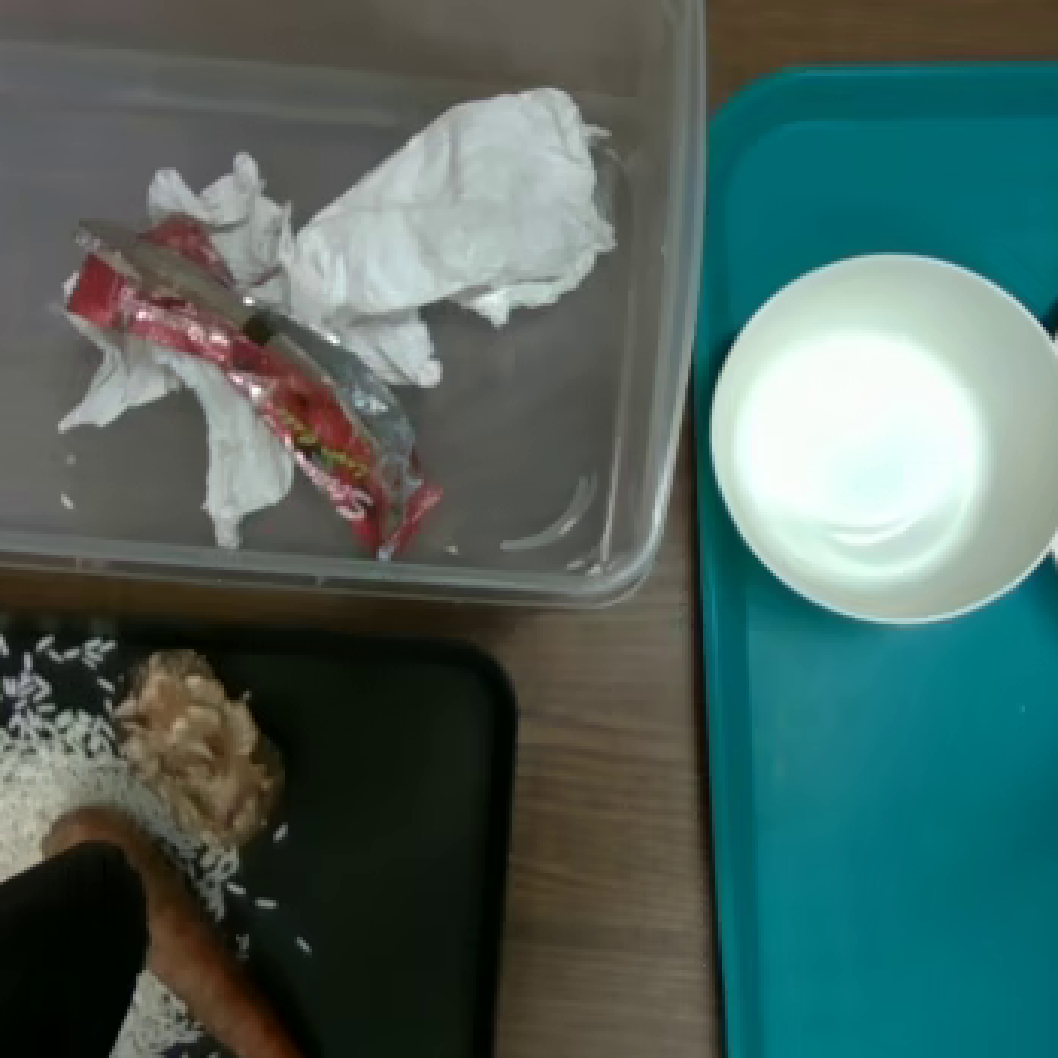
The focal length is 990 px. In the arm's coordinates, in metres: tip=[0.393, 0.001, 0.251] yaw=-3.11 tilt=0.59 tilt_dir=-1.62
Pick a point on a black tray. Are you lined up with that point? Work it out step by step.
Black tray: at (386, 713)
Spot straight below the gripper: (576, 735)
Error right in the picture ≈ -0.067 m
Error up in the picture ≈ 0.007 m
Picture right, in the arm's axes = (cos(yaw), sin(yaw)) = (cos(-3.11), sin(-3.11)) = (-1.000, -0.032)
Picture up, in the arm's axes = (-sin(yaw), cos(yaw)) = (0.032, -1.000)
Move = error right × picture right + error up × picture up = -0.067 × (-1.000, -0.032) + 0.007 × (0.032, -1.000) = (0.067, -0.005) m
Target = tip + move = (0.393, 0.001) + (0.067, -0.005) = (0.460, -0.004) m
Length of the move = √(0.067² + (-0.005)²) = 0.067 m
Lined up (within 0.02 m)? 0.067 ≥ 0.02, so no
